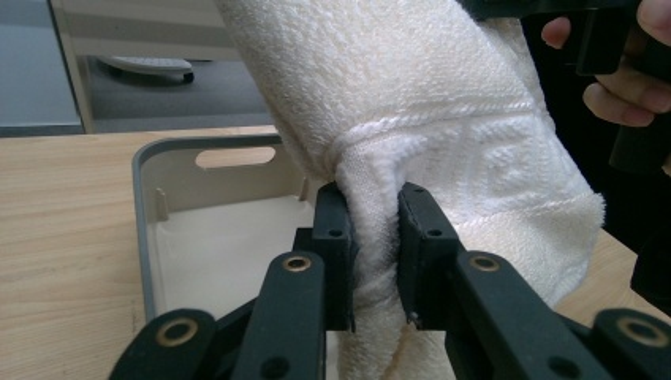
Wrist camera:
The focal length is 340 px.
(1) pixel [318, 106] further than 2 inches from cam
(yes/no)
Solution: Yes.
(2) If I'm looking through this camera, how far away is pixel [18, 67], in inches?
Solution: 41.3 inches.
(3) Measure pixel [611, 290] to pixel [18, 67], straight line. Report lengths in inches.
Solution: 60.9 inches.
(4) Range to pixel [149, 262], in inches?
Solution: 8.7 inches.
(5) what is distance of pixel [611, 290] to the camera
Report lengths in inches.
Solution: 17.1 inches.
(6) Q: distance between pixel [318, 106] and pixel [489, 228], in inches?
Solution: 2.9 inches.
